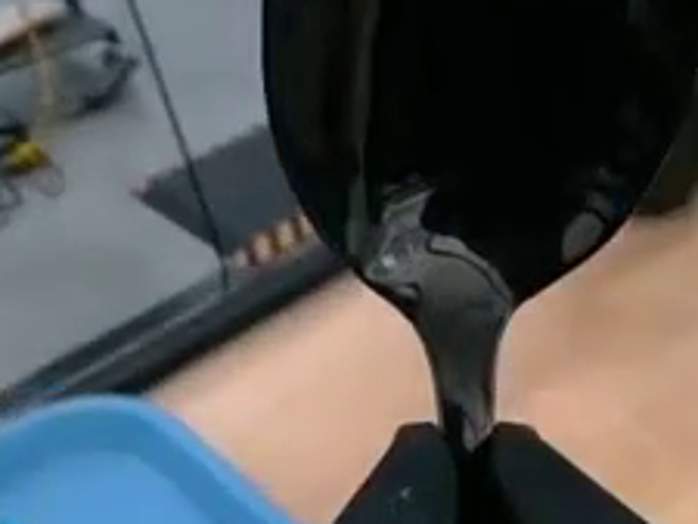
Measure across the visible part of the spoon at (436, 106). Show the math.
True size ≈ 4.6 cm
Edges: (271, 106), (687, 106)
Size in the image = 687 - 271 = 416 px
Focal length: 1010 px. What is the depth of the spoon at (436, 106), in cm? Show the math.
Depth = focal length × true size / size in the image = 1010 × 4.6 / 416 = 11.2 cm
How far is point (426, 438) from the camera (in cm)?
10.4
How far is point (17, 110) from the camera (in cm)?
279.9
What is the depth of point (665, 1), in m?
0.11
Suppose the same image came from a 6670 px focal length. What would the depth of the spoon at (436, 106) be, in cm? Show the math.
Depth = focal length × true size / size in the image = 6670 × 4.6 / 416 = 73.8 cm
